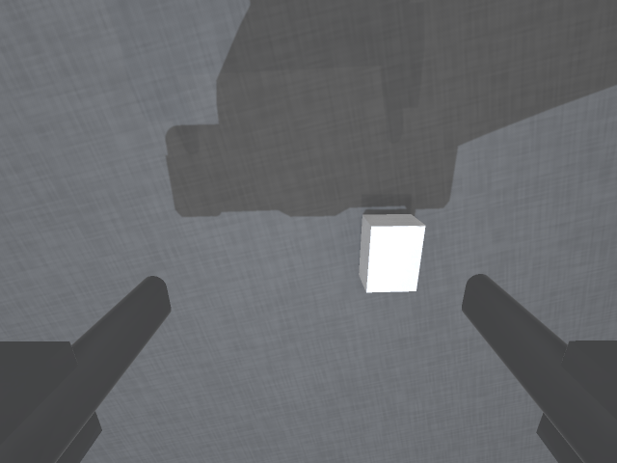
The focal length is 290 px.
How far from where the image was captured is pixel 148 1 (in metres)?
0.15

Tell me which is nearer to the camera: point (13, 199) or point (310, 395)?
point (13, 199)

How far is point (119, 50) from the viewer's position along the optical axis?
15.5 cm

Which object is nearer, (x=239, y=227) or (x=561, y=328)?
(x=239, y=227)

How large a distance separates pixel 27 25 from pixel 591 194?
13.73 inches

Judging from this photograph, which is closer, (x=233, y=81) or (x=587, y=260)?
(x=233, y=81)

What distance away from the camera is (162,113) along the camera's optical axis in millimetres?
167

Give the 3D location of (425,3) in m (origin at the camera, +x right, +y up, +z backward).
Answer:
(0.062, 0.121, -0.154)

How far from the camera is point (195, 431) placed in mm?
255

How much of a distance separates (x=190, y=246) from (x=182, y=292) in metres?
0.04

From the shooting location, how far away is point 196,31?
154mm

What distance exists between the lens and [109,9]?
0.488ft

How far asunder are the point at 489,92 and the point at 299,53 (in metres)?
0.11

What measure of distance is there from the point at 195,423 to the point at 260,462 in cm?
7.6

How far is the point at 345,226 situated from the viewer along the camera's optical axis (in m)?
0.20

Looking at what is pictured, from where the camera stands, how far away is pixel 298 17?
15.3 cm

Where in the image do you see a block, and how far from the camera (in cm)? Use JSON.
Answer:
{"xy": [390, 252], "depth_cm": 17.6}

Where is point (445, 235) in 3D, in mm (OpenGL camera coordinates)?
(95, -3, -200)
